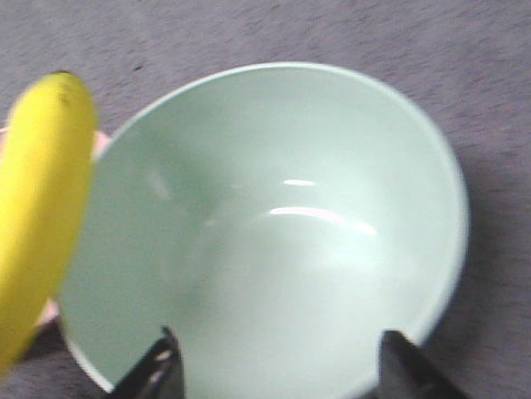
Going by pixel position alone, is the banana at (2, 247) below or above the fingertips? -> above
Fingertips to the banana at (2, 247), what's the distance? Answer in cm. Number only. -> 13.4
